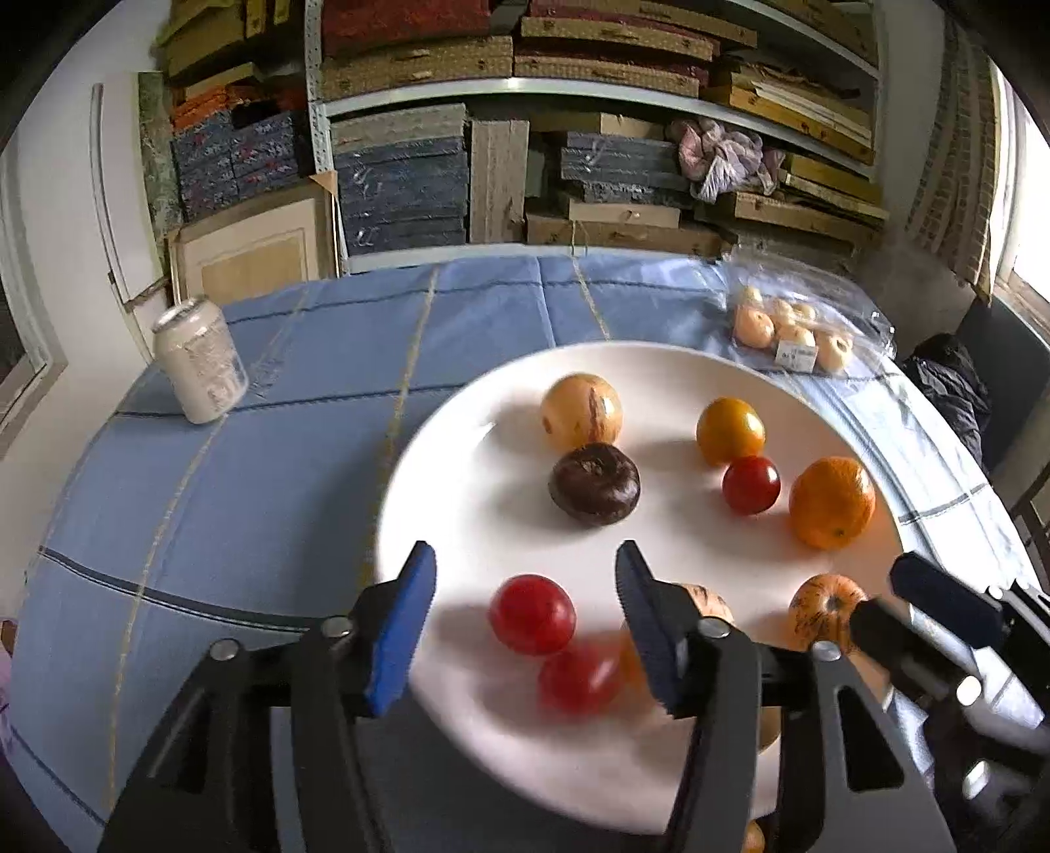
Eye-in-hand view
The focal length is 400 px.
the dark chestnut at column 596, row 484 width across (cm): 4.1
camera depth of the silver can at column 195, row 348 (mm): 209
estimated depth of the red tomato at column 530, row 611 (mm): 130
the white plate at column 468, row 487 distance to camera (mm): 195
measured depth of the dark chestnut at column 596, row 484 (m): 0.178
